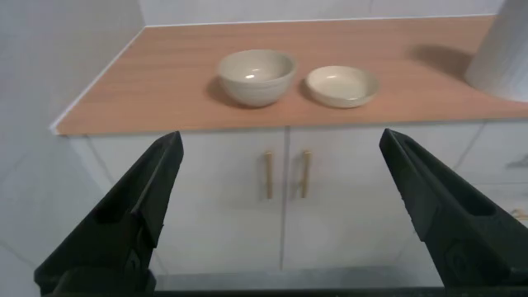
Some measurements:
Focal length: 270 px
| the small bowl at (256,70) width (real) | 12.6 centimetres |
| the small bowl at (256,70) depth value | 56.7 centimetres |
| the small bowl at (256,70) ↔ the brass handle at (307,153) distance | 20.6 centimetres |
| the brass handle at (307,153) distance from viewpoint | 56.5 centimetres |
